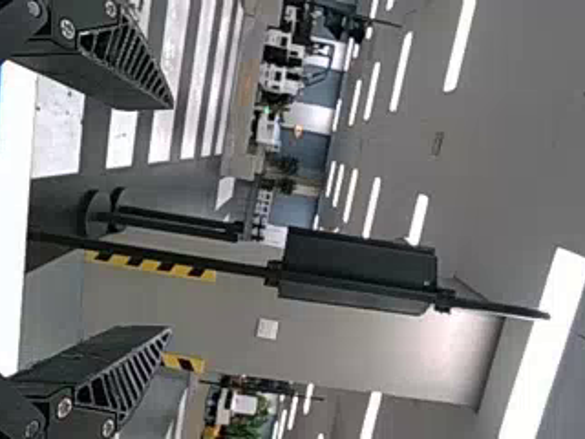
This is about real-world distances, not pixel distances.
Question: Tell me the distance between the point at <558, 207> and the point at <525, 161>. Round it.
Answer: 0.5 m

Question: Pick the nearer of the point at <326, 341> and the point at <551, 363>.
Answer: the point at <551, 363>

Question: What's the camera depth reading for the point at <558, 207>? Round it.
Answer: 2.1 m

